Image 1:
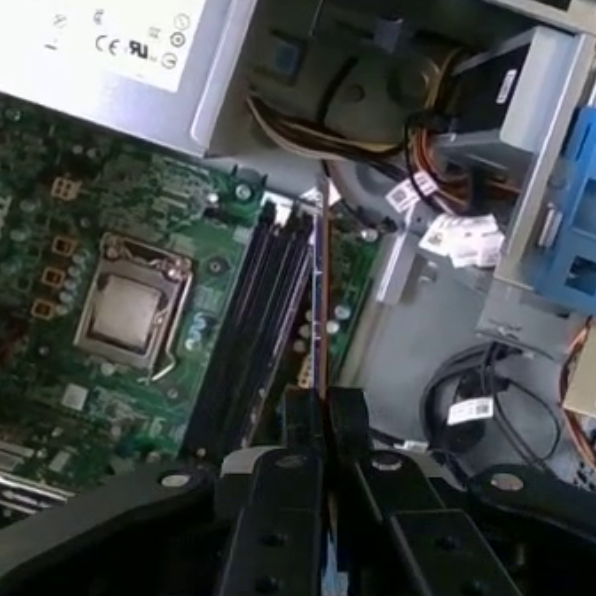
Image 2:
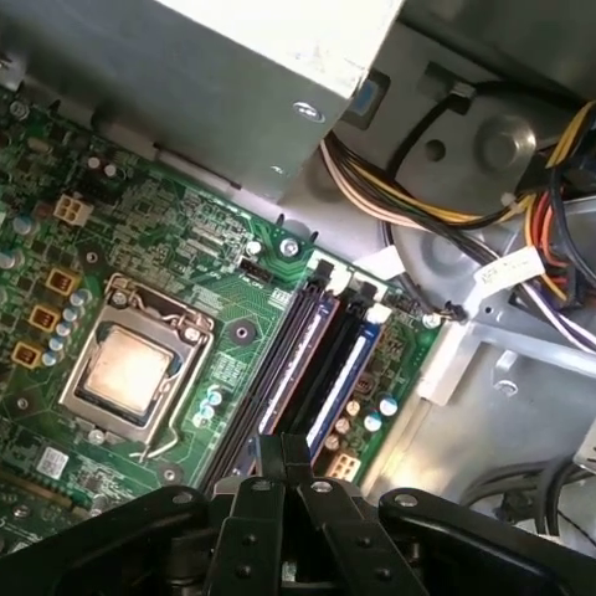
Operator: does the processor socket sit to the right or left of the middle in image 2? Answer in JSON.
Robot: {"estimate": "left"}
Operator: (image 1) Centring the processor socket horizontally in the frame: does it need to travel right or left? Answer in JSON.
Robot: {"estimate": "right"}
